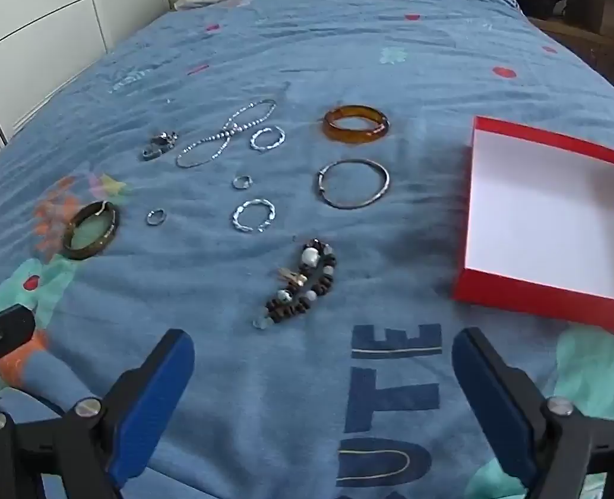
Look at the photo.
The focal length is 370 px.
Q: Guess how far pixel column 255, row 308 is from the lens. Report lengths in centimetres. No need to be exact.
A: 26 cm
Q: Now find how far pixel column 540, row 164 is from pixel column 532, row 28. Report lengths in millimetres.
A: 846 mm
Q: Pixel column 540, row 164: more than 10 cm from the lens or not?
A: Yes
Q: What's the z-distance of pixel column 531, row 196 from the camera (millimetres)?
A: 302 mm
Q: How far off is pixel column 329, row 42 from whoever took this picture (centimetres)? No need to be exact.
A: 63 cm
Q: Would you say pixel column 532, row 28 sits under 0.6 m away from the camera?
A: No
